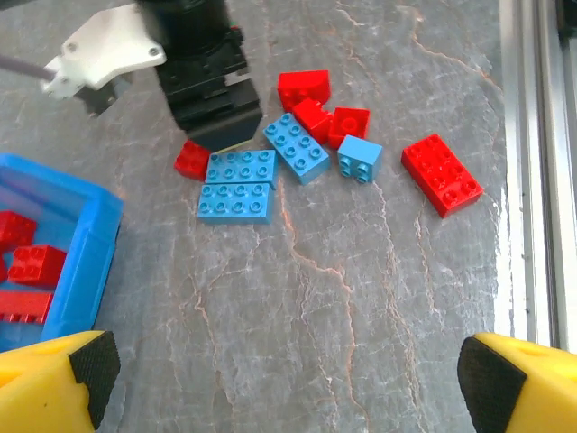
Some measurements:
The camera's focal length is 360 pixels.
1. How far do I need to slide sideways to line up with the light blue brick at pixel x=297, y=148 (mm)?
Right 7mm.
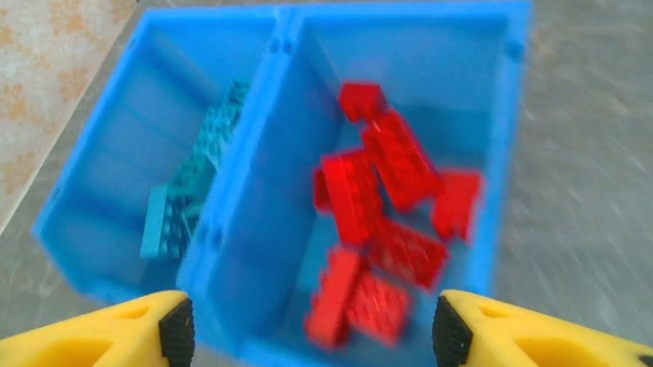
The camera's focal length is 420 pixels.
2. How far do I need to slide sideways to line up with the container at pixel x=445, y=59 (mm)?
Right 90mm.
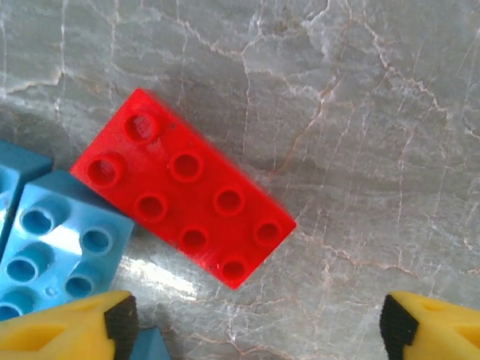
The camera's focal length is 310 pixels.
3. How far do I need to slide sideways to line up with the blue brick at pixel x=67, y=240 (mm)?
Left 57mm.
